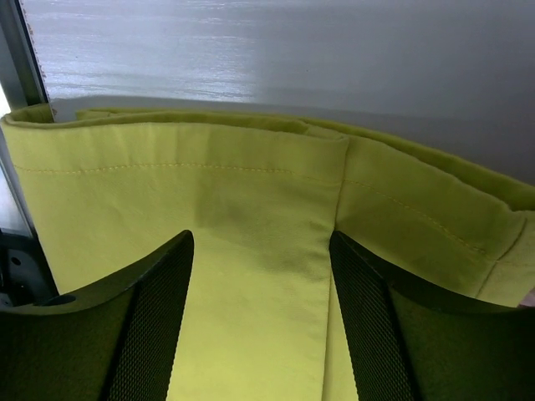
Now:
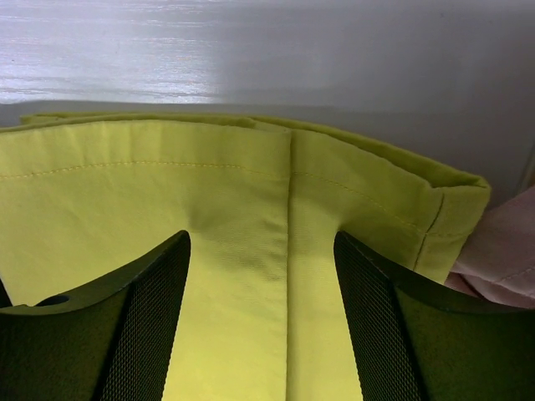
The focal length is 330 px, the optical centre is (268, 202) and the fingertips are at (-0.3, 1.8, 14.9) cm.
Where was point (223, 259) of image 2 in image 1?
[264, 260]
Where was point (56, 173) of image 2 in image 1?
[102, 171]
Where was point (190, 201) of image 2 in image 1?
[234, 204]
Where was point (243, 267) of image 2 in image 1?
[284, 269]
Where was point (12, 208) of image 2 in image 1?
[60, 202]
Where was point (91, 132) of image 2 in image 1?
[138, 133]
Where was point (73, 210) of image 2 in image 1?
[116, 207]
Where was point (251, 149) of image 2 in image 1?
[301, 154]
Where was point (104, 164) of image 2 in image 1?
[149, 165]
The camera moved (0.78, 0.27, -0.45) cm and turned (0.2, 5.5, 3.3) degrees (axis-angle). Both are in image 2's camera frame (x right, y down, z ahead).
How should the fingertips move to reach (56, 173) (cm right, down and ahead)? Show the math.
Same point in image 1: (102, 171)
Lens distortion: too large to triangulate
Depth ≈ 14.1 cm
Right of the camera ≈ -9.2 cm
Down from the camera ≈ -1.3 cm
From the fingertips = (right, down, depth) - fingertips = (-9.2, -1.3, 14.1) - (-0.3, 1.8, 14.9) = (-8.9, -3.1, -0.8) cm
Between the fingers? no
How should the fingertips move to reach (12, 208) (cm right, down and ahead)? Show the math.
Same point in image 1: (60, 202)
Lens distortion: small
Without the rotation = (60, 202) rotated by (-0.2, -5.5, -3.3) degrees = (13, 217)
Parallax in y = 217 - 208 = 9 px, too small to triangulate
Depth ≈ 14.8 cm
Right of the camera ≈ -11.7 cm
Down from the camera ≈ 0.3 cm
From the fingertips = (right, down, depth) - fingertips = (-11.7, 0.3, 14.8) - (-0.3, 1.8, 14.9) = (-11.4, -1.5, -0.1) cm
Between the fingers? no
